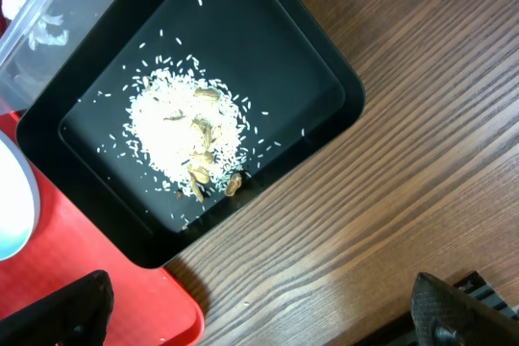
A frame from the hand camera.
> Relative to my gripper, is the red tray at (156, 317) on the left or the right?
I'm going with left.
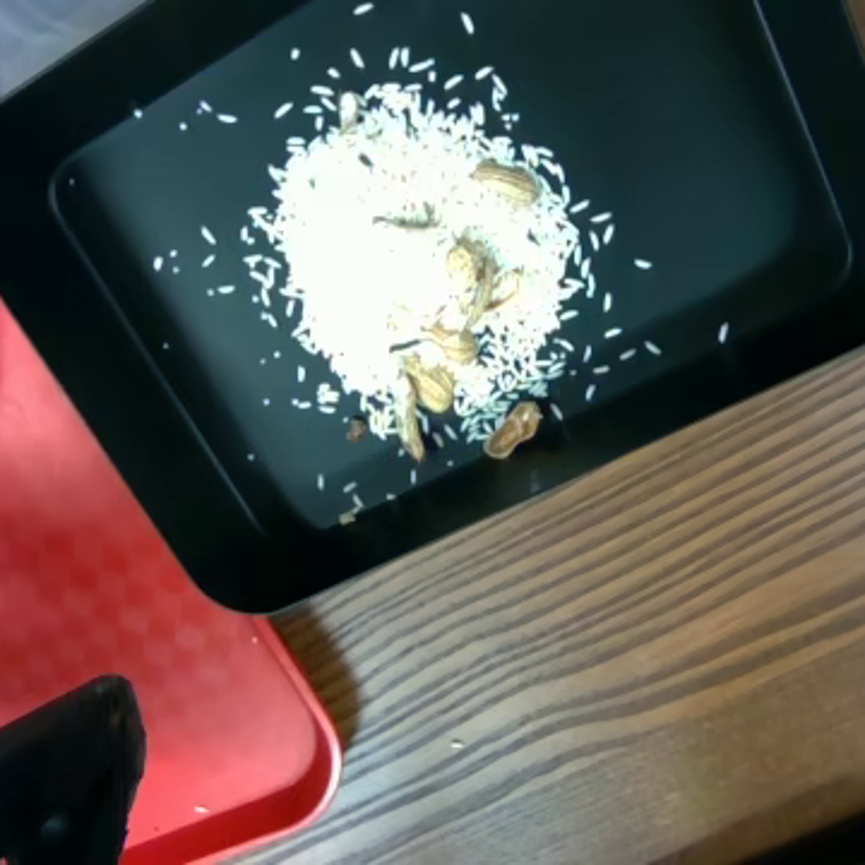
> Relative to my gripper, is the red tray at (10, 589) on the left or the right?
I'm going with left.
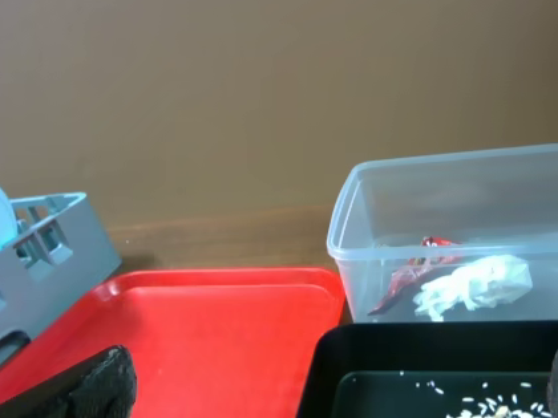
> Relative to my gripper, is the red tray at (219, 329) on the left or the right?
I'm going with left.
